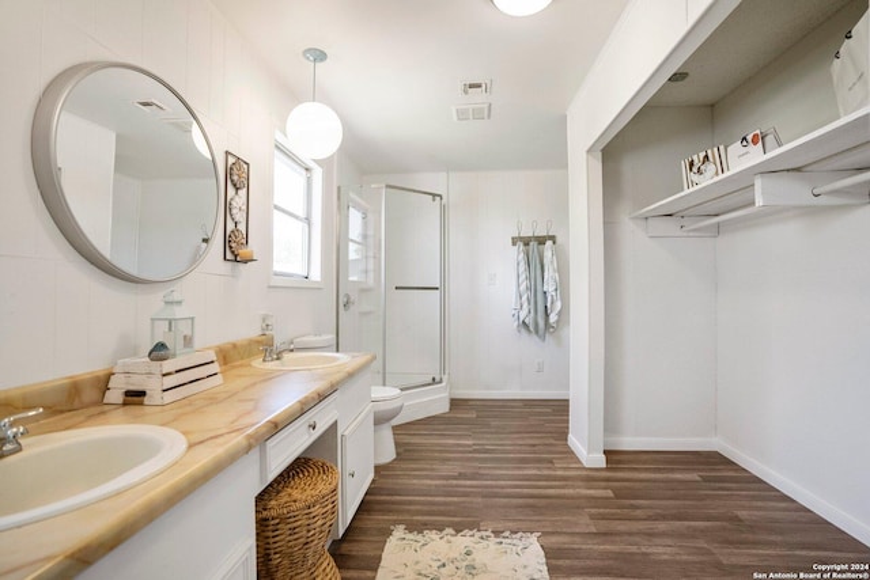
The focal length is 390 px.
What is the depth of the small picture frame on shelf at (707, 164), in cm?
209.2
